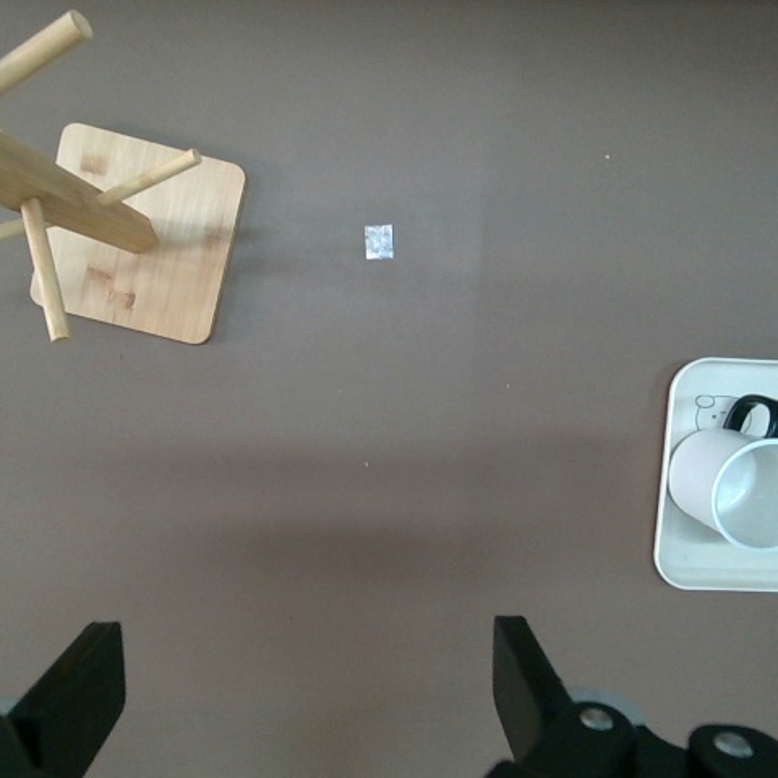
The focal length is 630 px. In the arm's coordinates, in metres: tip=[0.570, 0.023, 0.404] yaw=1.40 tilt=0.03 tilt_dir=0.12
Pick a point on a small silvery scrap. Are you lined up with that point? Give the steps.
Small silvery scrap: at (380, 242)
Where the gripper would land: (336, 409)
Error right in the picture ≈ 0.041 m
Error up in the picture ≈ 0.149 m
Picture right, in the arm's axes = (cos(yaw), sin(yaw)) = (cos(1.40), sin(1.40)) = (0.170, 0.985)
Picture up, in the arm's axes = (-sin(yaw), cos(yaw)) = (-0.985, 0.170)
Move = error right × picture right + error up × picture up = 0.041 × (0.170, 0.985) + 0.149 × (-0.985, 0.170) = (-0.140, 0.066) m
Goal = tip + move = (0.570, 0.023) + (-0.140, 0.066) = (0.430, 0.089) m
Distance to move = √((-0.140)² + 0.066²) = 0.155 m
Lined up (within 0.02 m)? 0.155 ≥ 0.02, so no
